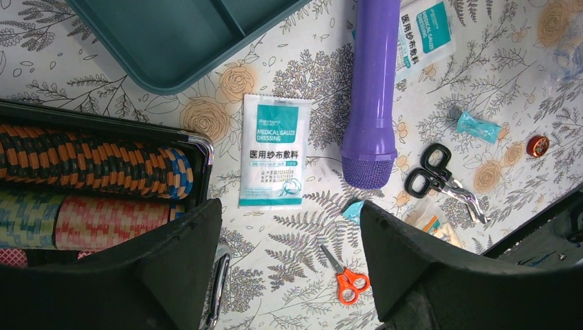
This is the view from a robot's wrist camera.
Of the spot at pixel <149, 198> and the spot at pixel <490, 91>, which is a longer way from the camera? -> spot at pixel <490, 91>
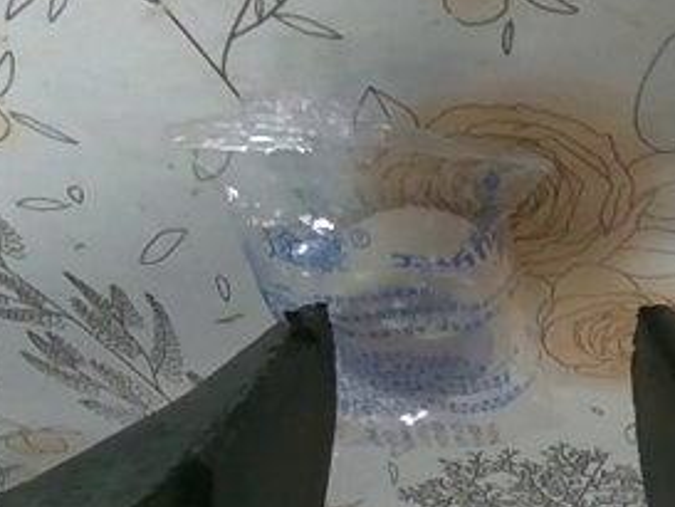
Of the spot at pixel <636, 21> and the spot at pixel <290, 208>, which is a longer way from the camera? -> spot at pixel <290, 208>
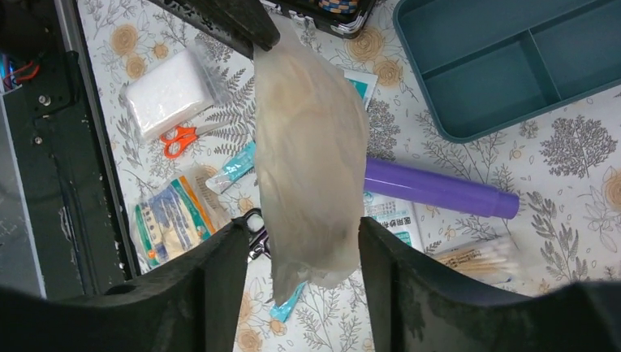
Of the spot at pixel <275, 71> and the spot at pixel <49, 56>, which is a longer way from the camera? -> spot at pixel <49, 56>
